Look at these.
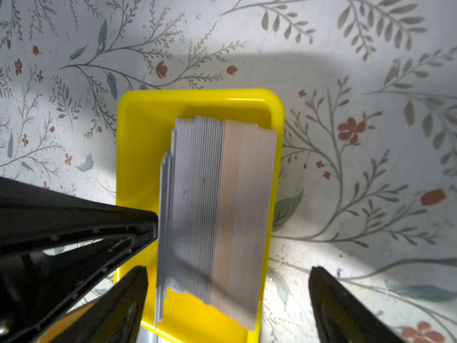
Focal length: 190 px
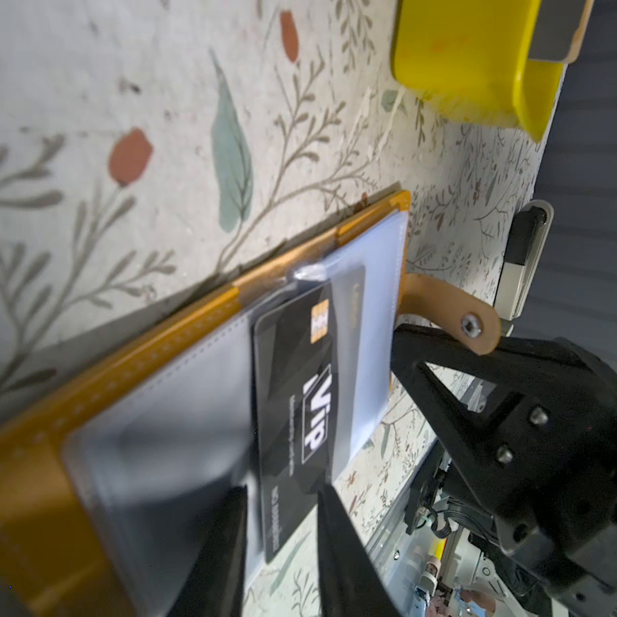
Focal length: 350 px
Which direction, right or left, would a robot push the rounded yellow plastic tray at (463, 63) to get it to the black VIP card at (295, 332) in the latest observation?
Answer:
left
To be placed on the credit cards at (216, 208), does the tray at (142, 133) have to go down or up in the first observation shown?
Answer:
down
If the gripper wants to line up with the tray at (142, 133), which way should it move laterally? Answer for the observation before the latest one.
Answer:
left
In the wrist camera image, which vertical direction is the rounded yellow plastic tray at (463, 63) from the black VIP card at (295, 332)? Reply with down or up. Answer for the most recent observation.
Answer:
up
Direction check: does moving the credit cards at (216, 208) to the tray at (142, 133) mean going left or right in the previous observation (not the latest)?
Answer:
left
